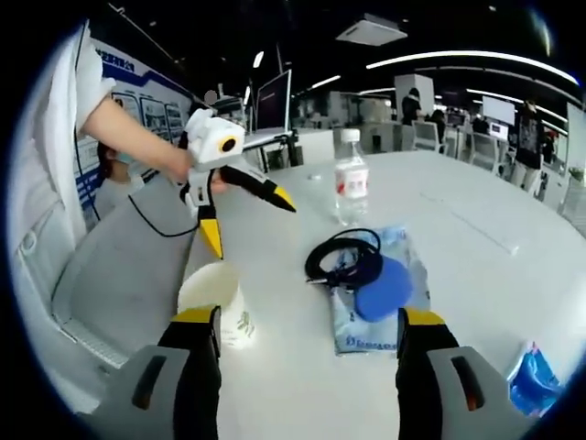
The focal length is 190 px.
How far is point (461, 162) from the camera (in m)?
0.72
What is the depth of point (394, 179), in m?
0.56
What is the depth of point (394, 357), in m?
0.15
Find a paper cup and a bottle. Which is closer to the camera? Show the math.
Paper cup: at (214, 284), depth ≈ 17.0 cm
Bottle: at (351, 169), depth ≈ 30.3 cm
Comparison: 17.0 < 30.3
Closer: paper cup
